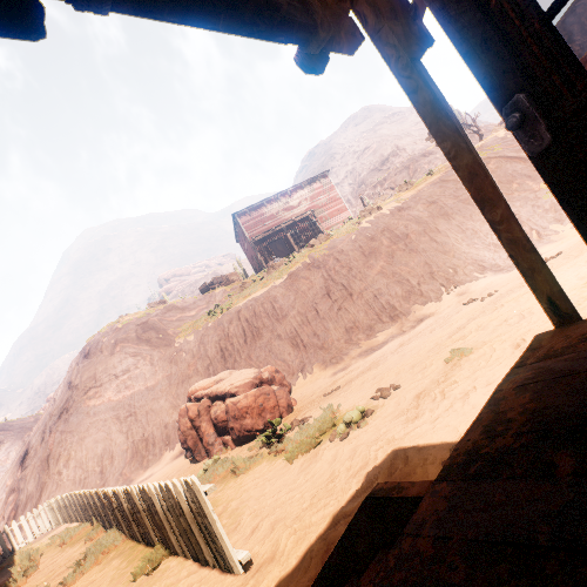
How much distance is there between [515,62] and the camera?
5.09ft

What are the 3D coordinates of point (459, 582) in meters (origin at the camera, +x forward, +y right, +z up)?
(0.98, 0.43, -0.75)

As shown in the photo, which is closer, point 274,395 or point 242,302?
point 274,395

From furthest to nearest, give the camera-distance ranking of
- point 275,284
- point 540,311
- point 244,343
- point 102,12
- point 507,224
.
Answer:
point 275,284 → point 244,343 → point 540,311 → point 507,224 → point 102,12

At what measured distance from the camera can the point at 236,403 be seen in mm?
9948

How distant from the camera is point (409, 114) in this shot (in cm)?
6900

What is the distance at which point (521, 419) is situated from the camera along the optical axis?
1.50m

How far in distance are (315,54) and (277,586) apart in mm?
4320

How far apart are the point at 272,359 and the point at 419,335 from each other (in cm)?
692

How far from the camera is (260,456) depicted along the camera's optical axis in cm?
760

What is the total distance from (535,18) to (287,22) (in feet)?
4.56

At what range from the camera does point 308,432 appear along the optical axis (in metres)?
6.76

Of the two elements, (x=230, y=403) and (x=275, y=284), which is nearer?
(x=230, y=403)

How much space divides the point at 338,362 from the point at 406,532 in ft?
42.9

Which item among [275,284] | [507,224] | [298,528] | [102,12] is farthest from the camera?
[275,284]

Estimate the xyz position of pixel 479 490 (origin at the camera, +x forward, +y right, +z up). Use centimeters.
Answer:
(126, 63, -66)

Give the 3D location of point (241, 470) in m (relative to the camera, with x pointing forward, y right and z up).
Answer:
(7.08, -0.95, -3.25)

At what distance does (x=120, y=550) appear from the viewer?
6.93 meters

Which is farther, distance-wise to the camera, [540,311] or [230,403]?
[230,403]

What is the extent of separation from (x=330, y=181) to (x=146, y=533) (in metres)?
34.2

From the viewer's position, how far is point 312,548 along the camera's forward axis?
3520 mm

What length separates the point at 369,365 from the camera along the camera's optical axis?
10.9m

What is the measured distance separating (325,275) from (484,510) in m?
16.2
